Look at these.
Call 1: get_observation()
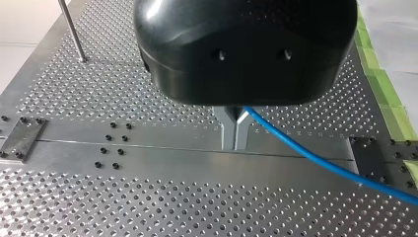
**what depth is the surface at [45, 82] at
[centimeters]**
65.1 centimetres from the camera.

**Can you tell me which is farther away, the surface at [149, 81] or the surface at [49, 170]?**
The surface at [149, 81] sits farther back.

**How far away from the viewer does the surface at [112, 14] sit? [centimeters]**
83.9 centimetres from the camera.

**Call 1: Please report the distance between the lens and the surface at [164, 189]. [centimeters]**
Close to 49.4 centimetres.

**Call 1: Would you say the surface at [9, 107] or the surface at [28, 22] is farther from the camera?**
Looks like the surface at [28, 22].

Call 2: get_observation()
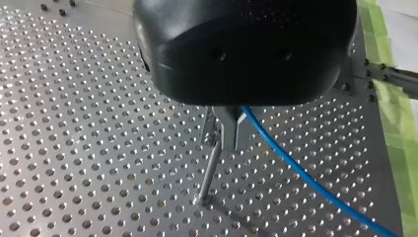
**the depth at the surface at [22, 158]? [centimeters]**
31.8 centimetres or so.

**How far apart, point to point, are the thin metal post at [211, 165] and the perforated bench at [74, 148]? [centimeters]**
Around 16.8 centimetres, point to point.

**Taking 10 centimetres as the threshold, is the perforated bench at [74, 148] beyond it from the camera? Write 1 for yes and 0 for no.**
1

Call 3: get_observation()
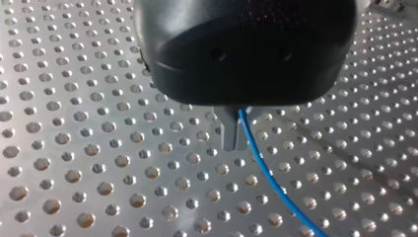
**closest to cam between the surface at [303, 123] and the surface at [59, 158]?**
The surface at [59, 158] is in front.

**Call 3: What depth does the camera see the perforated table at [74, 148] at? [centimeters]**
It's 18.7 centimetres away.

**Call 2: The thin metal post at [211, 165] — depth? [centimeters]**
Close to 26.4 centimetres.

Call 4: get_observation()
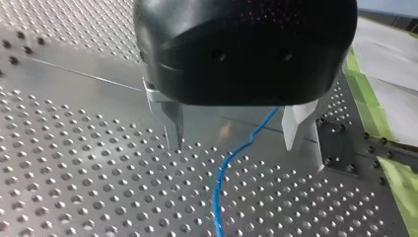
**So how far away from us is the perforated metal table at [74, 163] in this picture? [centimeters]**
I'd say 29.8 centimetres.

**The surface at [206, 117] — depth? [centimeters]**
It's about 39.7 centimetres away.

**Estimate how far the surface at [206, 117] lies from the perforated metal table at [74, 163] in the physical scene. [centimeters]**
16.9 centimetres

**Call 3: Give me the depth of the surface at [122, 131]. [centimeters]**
Approximately 20.1 centimetres.

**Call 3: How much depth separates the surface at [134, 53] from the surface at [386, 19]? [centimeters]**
The surface at [386, 19] sits 12.4 centimetres further back.

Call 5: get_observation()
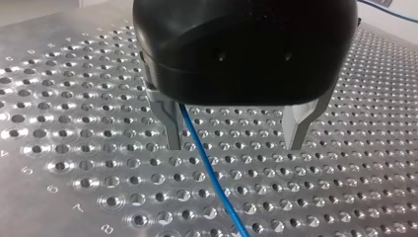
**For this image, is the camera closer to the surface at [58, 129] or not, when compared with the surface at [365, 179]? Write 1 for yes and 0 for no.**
1

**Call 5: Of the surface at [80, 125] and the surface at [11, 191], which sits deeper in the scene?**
It's the surface at [80, 125].

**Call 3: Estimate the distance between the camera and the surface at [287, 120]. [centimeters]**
Estimated at 23.6 centimetres.

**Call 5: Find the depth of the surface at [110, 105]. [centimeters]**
Close to 23.5 centimetres.

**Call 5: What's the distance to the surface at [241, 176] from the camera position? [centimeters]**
I'd estimate 21.7 centimetres.

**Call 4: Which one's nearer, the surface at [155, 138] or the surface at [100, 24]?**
Looks like the surface at [155, 138].

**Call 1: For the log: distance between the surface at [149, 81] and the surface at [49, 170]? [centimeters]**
It's about 26.9 centimetres.

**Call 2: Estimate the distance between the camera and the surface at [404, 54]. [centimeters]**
About 55.2 centimetres.

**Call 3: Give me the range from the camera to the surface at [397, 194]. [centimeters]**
It's roughly 21.3 centimetres from the lens.

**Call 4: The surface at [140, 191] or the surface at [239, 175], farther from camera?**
The surface at [239, 175], by depth.

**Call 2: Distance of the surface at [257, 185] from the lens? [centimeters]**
Its depth is about 34.2 centimetres.

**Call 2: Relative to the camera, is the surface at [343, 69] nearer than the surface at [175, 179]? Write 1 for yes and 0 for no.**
0

